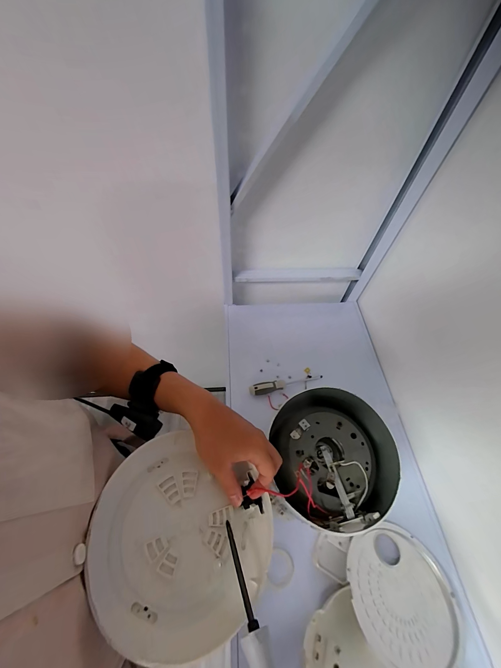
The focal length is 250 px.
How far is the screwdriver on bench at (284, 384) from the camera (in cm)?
61.0
